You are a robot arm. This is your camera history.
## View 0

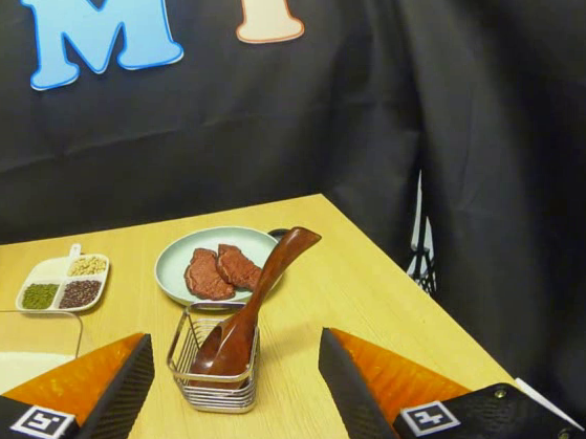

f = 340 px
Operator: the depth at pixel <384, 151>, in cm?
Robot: about 83.1 centimetres
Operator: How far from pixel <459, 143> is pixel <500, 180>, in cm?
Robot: about 13.5 centimetres
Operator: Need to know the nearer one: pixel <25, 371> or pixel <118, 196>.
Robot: pixel <25, 371>
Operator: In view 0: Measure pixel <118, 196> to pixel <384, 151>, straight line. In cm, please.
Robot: about 66.4 centimetres
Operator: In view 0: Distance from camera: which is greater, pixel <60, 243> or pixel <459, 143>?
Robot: pixel <459, 143>
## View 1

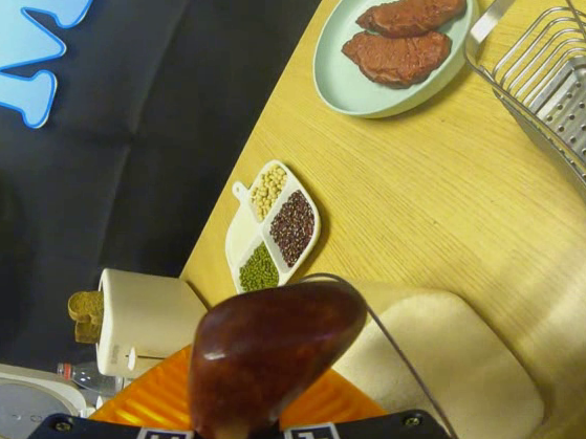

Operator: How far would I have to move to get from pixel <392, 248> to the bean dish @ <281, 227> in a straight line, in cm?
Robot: about 14.3 centimetres
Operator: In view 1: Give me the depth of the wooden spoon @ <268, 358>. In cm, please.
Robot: about 6.1 centimetres
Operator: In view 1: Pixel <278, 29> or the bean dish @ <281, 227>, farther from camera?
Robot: pixel <278, 29>
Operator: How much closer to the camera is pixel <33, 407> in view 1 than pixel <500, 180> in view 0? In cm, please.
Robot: 30.4 centimetres
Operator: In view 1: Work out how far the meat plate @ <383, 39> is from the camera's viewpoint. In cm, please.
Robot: about 27.1 centimetres
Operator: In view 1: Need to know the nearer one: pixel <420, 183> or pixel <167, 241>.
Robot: pixel <420, 183>
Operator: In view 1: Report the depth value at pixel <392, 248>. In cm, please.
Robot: about 25.3 centimetres
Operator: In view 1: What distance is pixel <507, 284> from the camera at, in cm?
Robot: about 17.0 centimetres
